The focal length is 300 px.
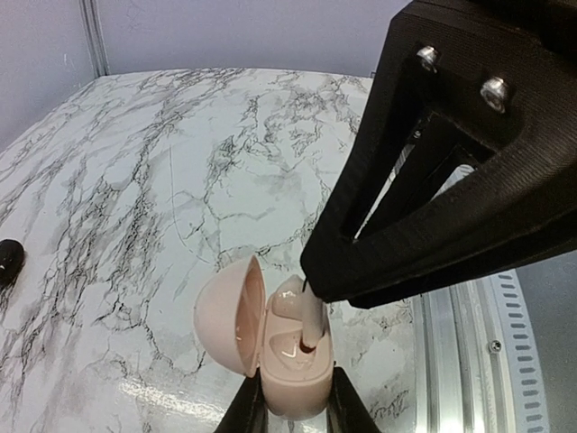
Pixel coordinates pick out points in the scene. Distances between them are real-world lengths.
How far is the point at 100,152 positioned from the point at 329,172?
32.6 cm

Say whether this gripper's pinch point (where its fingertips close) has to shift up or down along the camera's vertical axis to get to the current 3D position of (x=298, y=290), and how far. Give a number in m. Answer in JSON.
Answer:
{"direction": "up", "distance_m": 0.032}

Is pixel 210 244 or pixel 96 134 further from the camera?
pixel 96 134

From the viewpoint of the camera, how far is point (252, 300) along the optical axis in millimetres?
93

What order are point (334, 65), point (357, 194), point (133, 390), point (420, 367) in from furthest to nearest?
point (334, 65) → point (420, 367) → point (133, 390) → point (357, 194)

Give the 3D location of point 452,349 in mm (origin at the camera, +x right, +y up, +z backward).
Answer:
(123, -99, -201)

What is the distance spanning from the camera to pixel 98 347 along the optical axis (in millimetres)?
189

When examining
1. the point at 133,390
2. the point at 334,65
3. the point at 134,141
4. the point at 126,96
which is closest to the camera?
the point at 133,390

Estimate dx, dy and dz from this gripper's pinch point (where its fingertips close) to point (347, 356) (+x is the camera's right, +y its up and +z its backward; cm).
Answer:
(3.7, -4.2, -10.7)

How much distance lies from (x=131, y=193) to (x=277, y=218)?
173mm

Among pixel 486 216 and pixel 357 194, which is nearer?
pixel 486 216

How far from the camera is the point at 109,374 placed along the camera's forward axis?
0.18 m

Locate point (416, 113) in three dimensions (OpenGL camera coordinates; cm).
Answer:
(3.3, 3.0, -7.4)

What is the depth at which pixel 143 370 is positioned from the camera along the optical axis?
0.601ft

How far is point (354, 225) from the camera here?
0.08 meters

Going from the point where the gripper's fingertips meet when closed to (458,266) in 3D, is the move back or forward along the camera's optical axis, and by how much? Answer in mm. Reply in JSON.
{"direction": "back", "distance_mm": 22}

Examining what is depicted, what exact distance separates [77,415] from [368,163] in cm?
24.5

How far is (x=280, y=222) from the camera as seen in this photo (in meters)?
0.29

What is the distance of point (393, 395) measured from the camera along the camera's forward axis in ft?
0.59

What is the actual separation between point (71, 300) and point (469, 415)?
1.097 ft

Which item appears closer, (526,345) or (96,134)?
(526,345)

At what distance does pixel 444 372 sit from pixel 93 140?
1.751ft

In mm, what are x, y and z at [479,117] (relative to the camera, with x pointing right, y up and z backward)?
(41, 23, -56)

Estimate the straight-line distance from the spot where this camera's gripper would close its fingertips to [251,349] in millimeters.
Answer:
26

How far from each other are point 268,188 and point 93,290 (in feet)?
0.66

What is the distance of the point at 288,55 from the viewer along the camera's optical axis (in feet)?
2.03

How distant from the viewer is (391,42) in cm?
6.8
